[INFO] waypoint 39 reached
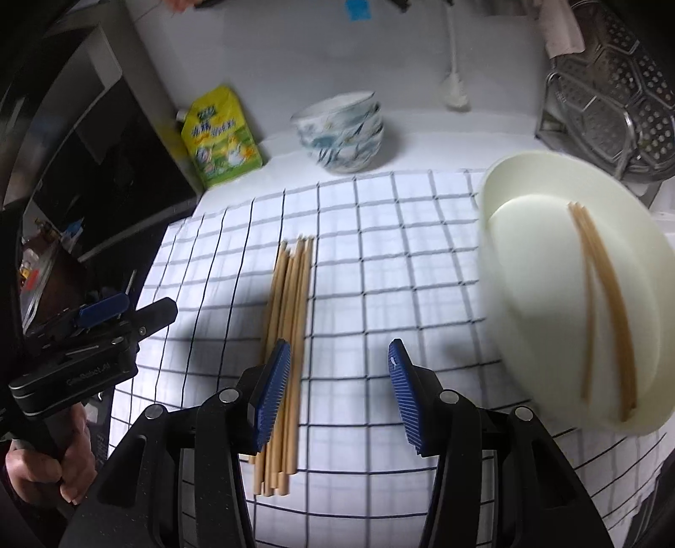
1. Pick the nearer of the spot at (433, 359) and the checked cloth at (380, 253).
spot at (433, 359)
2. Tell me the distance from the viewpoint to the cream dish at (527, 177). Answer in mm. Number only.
213
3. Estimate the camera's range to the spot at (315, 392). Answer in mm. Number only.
202
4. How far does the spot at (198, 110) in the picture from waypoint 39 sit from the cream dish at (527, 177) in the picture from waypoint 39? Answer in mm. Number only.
510
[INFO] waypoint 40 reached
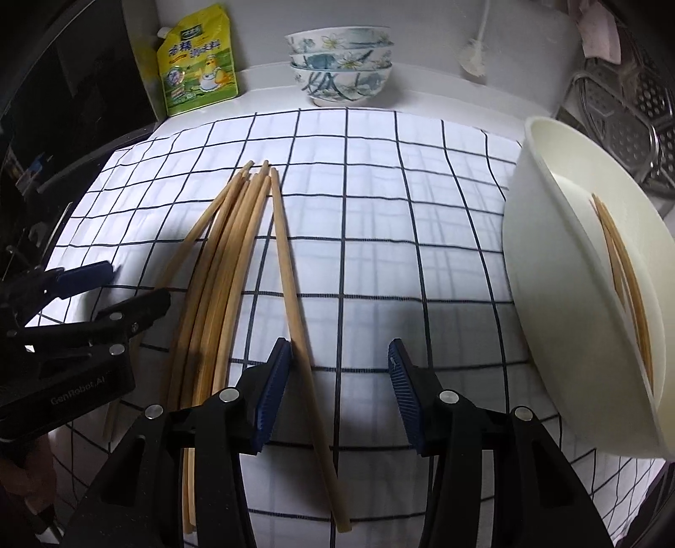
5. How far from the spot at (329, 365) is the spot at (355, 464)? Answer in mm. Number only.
52
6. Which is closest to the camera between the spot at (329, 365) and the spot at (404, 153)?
spot at (329, 365)
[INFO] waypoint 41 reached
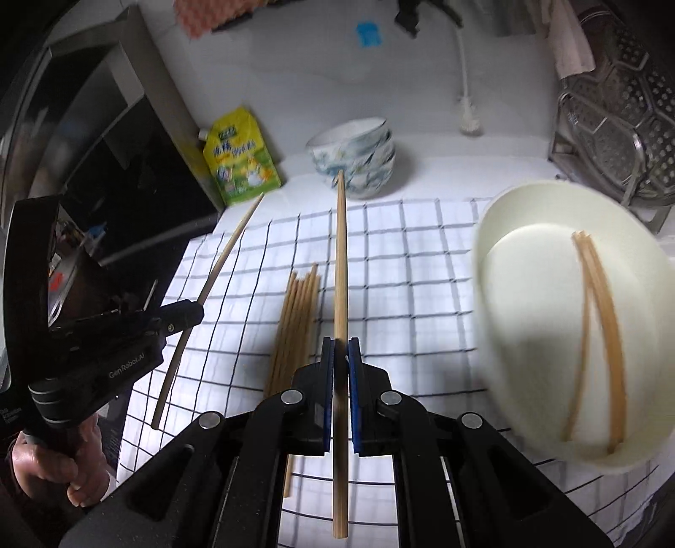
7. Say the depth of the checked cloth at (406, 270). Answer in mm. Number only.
281
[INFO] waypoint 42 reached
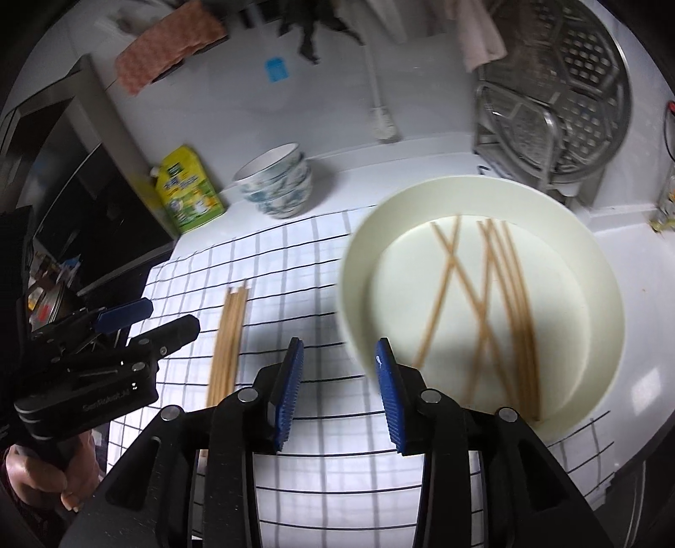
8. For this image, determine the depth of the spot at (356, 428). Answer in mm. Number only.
220
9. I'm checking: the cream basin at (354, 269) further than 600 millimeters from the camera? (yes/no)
no
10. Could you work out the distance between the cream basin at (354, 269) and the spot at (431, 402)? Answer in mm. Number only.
188
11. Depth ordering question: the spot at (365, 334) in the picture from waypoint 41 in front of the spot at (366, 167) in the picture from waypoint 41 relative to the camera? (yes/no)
yes
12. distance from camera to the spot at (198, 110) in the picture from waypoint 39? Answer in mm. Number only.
329
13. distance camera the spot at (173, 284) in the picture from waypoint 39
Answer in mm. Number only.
306
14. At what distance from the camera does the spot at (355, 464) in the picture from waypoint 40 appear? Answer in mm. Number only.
101
